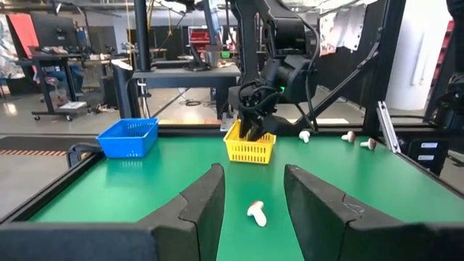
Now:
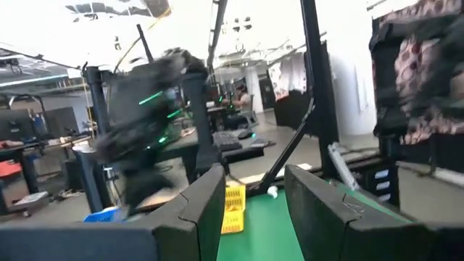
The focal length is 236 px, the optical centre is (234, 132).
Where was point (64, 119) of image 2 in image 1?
[105, 37]
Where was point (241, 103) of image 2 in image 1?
hidden
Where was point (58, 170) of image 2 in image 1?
[96, 85]
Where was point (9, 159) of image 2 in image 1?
[55, 66]
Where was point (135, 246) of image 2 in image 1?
on the gripper
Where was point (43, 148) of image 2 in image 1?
[85, 61]
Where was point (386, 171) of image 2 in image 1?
[435, 144]
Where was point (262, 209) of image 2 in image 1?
[289, 150]
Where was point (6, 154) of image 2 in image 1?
[53, 60]
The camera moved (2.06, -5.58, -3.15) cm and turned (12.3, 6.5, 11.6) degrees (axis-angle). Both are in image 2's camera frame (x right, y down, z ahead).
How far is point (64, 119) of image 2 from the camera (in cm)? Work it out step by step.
Same point in image 1: (105, 37)
Lens distortion: small
Without the rotation = (105, 37) rotated by (-12.3, -6.5, -11.6) degrees = (63, 117)
Parallax in y = 117 - 119 = -2 px, too small to triangulate
Estimated depth ≈ 435.9 cm
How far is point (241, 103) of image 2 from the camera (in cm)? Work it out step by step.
Same point in image 1: hidden, so can't triangulate
Estimated depth ≈ 477.3 cm
